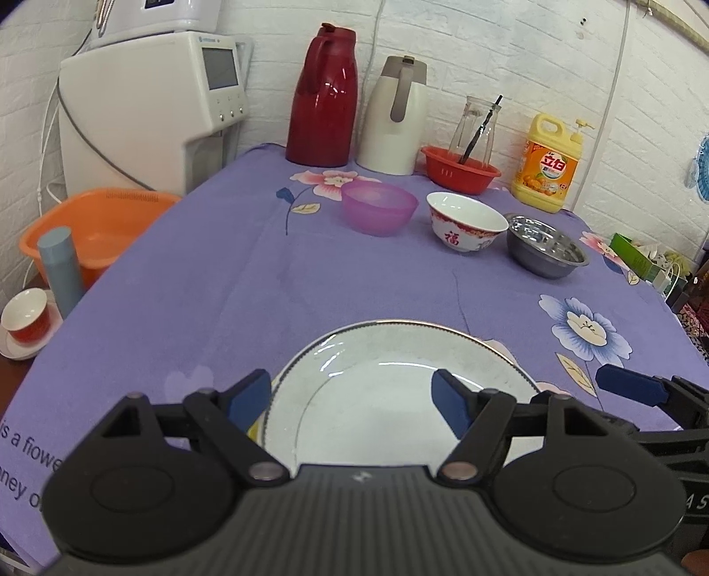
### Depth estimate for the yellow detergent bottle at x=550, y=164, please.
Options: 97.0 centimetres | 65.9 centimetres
65.9 centimetres

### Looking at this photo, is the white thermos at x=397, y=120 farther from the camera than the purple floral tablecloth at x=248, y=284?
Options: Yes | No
Yes

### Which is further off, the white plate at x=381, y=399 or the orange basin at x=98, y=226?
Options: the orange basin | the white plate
the orange basin

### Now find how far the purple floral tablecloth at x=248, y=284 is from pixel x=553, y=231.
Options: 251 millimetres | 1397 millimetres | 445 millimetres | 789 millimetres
445 millimetres

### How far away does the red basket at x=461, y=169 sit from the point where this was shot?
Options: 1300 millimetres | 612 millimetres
612 millimetres

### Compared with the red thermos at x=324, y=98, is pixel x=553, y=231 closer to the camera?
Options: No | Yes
Yes

